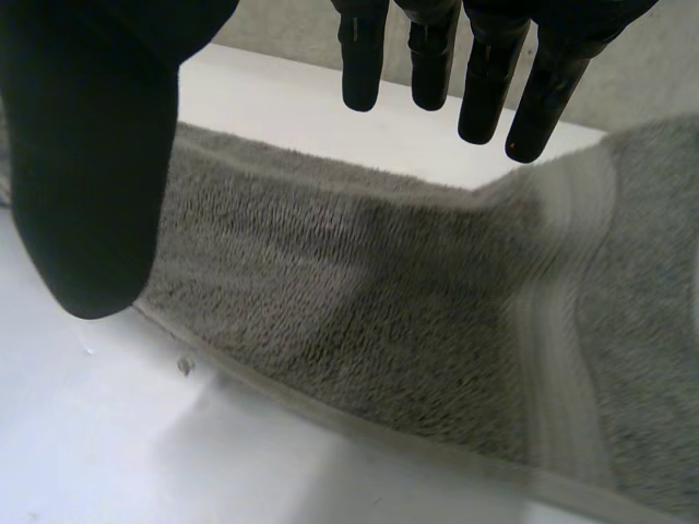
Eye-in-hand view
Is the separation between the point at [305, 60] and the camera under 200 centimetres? Yes
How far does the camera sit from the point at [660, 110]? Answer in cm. Roughly 54.8 centimetres.
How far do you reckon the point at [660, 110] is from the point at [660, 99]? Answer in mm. About 14 millimetres apart.
